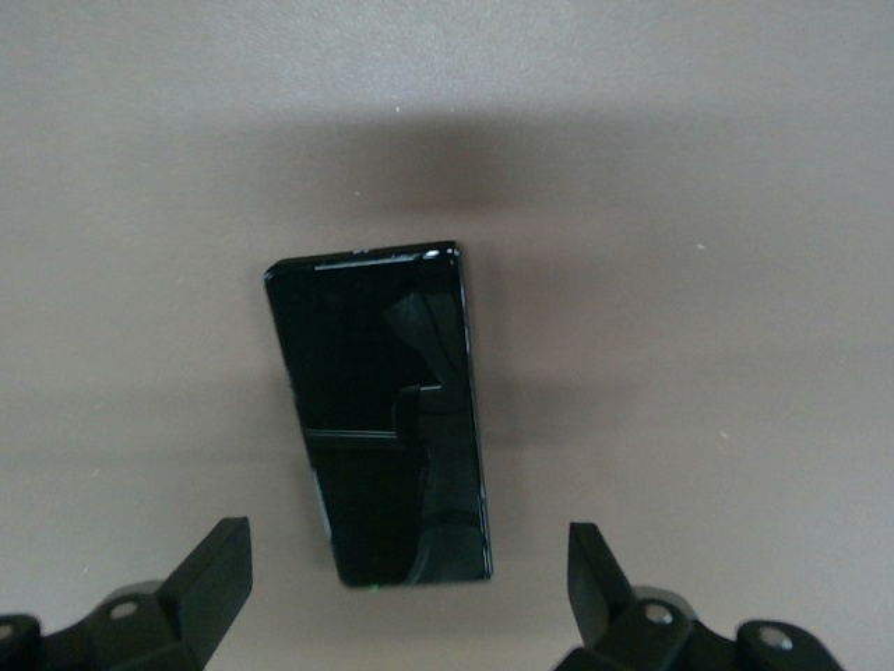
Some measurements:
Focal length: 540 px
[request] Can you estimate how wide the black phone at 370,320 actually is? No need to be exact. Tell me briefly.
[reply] The black phone at 370,320 has a width of 0.07 meters.
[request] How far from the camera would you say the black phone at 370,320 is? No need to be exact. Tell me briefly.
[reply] The depth of the black phone at 370,320 is 0.20 meters.
